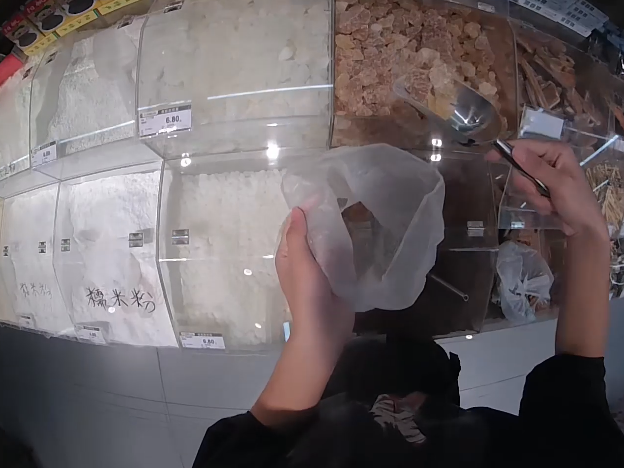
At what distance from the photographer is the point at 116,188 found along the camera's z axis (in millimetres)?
576

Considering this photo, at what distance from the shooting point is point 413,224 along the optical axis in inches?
14.12

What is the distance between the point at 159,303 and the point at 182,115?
375 millimetres

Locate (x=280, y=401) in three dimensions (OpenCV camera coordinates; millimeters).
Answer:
(-40, 188, 305)

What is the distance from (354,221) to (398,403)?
31.1 cm

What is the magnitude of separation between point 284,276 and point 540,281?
69.0 cm

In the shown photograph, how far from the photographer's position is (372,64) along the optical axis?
1.492 ft

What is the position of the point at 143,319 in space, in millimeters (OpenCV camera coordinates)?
(-371, 178, 567)

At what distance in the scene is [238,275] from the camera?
64.0cm

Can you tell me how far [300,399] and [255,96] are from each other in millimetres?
461

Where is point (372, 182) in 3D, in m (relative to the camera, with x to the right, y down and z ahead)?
(0.076, -0.066, 0.376)

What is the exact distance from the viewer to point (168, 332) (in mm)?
575

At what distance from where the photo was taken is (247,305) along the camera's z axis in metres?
0.638

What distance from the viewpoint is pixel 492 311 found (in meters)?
0.702

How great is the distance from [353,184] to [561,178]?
266 millimetres

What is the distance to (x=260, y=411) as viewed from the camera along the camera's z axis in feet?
1.057

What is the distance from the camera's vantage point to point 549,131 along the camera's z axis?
0.424 metres
